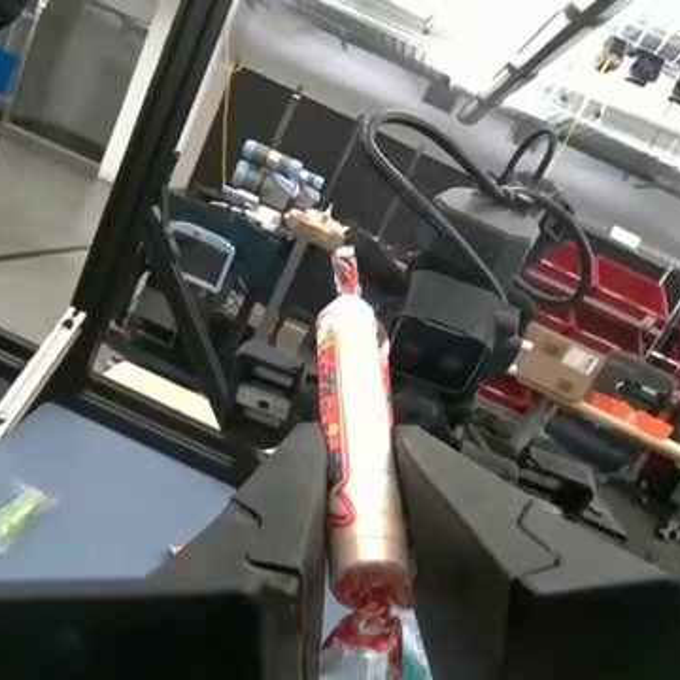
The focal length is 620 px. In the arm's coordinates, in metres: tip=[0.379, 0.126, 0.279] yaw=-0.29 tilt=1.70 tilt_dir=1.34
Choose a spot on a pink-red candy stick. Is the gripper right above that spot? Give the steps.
Pink-red candy stick: pixel (357, 444)
Going straight down, the gripper lands at: (360, 447)
Offset right in the image ≈ -0.003 m
Offset up in the image ≈ -0.009 m
Image right, in the arm's axes = (cos(yaw), sin(yaw)) = (cos(-0.29), sin(-0.29)) = (0.958, -0.286)
Image up, in the arm's axes = (-sin(yaw), cos(yaw)) = (0.286, 0.958)
Move = offset right * image right + offset up * image up = -0.003 * (0.958, -0.286) + (-0.009) * (0.286, 0.958) = (-0.005, -0.008) m
Goal = tip + move = (0.379, 0.126) + (-0.005, -0.008) = (0.374, 0.118) m
Length of the move = sqrt((-0.005)^2 + (-0.008)^2) = 0.009 m
Lined up (within 0.02 m)? 0.009 < 0.02, so yes
